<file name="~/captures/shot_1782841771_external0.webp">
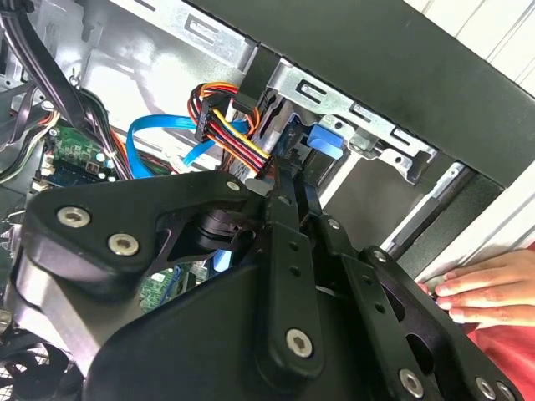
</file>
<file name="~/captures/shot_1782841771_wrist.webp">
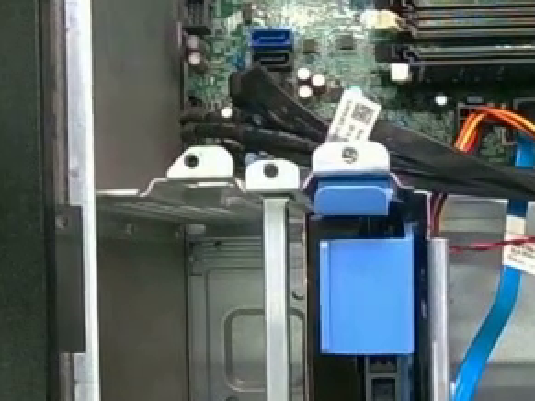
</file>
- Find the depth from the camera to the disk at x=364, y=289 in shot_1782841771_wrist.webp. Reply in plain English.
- It's about 16.3 cm away.
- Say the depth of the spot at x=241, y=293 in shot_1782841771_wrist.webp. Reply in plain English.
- 32.1 cm from the camera.
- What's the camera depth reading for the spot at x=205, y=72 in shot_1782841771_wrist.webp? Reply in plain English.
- 31.4 cm, roughly.
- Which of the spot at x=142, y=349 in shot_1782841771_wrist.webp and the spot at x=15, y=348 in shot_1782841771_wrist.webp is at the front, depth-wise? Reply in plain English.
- The nearer one is the spot at x=15, y=348 in shot_1782841771_wrist.webp.
